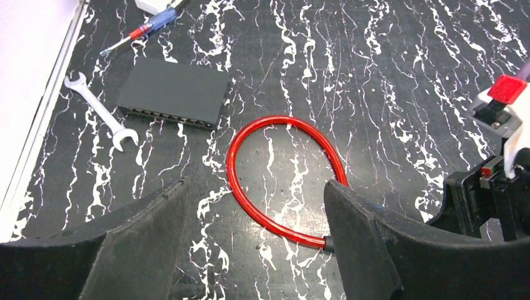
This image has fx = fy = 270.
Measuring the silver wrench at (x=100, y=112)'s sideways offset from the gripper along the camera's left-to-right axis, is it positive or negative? Negative.
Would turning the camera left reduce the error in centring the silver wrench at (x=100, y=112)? Yes.
